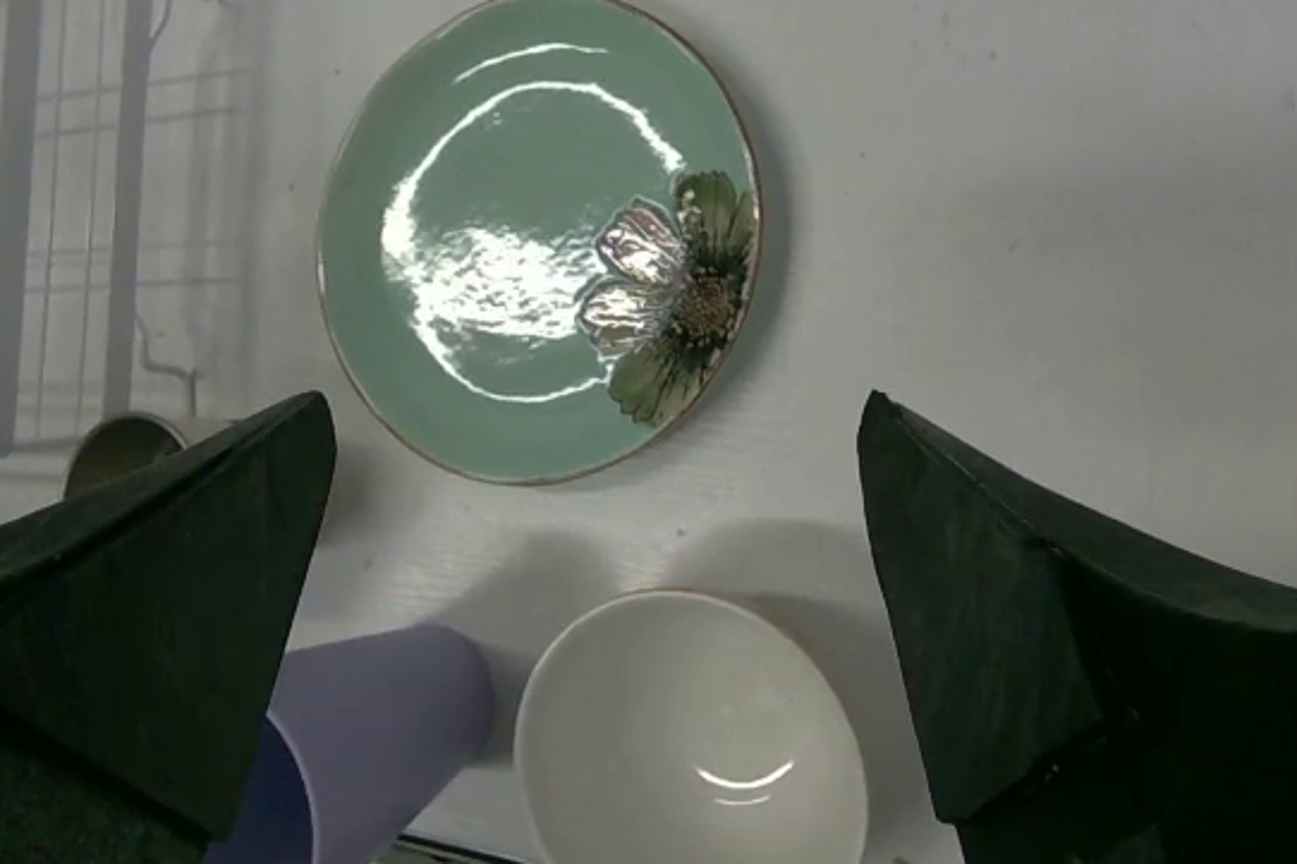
(1) If the robot turned its wrist camera as little as possible so that the cup at <379, 716> just slipped out of view, would it turn right or left?
Solution: right
(2) Hit the cup at <379, 716> from its right side, as seen in the image: would it move toward the picture's middle?
Solution: no
